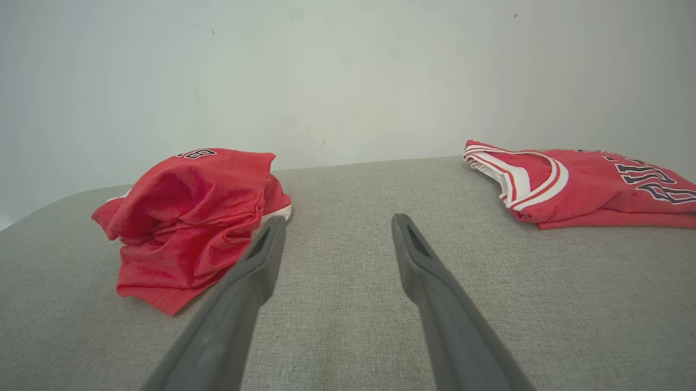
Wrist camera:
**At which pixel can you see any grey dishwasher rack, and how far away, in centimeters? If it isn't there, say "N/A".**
N/A

**Point to any garment. If it isn't there, say "N/A".**
x=190, y=212

**Depth-wise, which is further back, point x=416, y=78 or point x=68, y=369?**
It would be point x=416, y=78.

**Give the pixel coordinates of any jersey. If it isn't there, say "N/A".**
x=582, y=184

